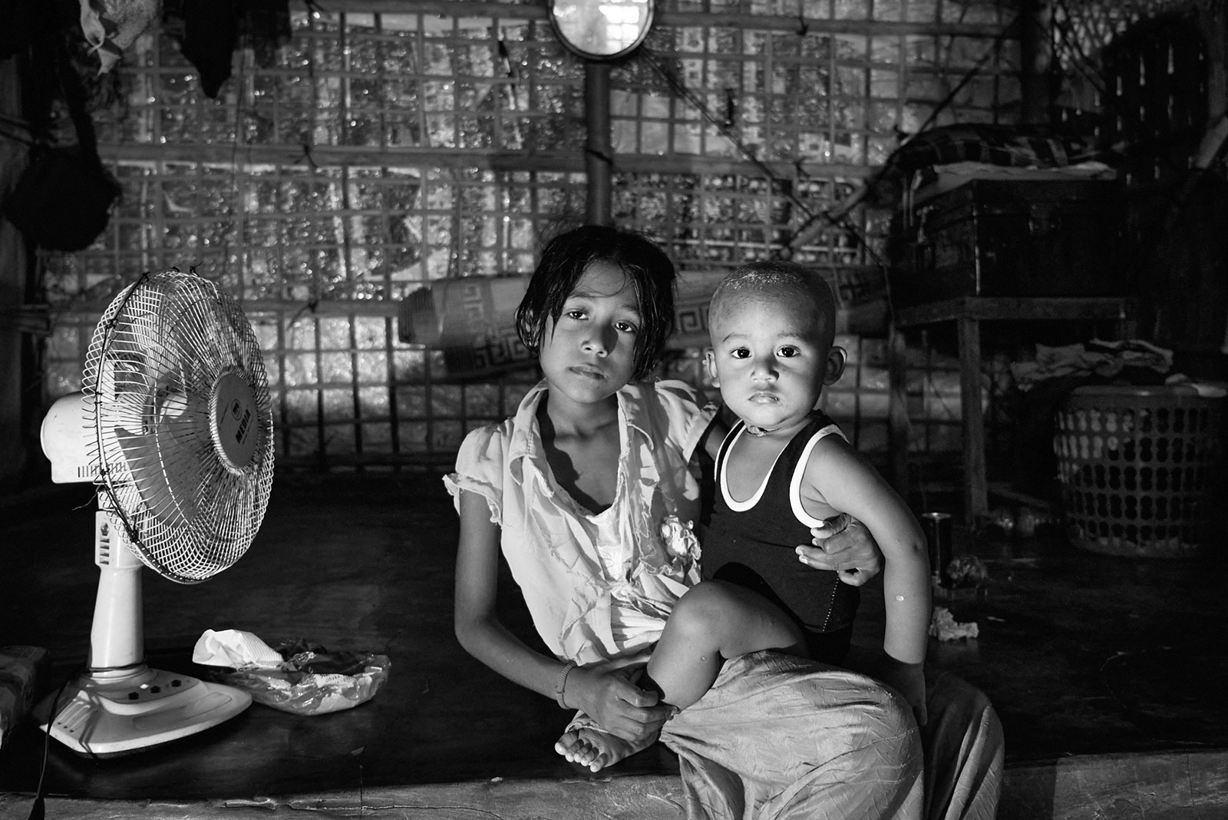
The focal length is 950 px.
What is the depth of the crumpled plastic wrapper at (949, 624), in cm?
253.1
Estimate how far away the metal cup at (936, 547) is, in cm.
293.0
